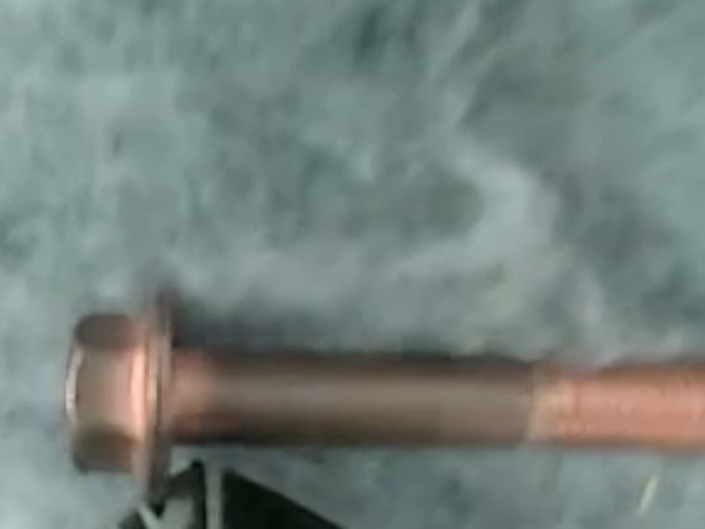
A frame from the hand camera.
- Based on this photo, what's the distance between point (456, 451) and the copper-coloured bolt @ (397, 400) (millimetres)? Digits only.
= 12
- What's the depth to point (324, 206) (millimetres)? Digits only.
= 106
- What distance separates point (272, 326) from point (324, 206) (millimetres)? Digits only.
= 14
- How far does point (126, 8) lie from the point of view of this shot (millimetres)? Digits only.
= 100
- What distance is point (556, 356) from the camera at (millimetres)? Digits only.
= 119
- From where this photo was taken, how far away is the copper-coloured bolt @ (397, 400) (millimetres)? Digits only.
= 115
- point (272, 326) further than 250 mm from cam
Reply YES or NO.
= NO
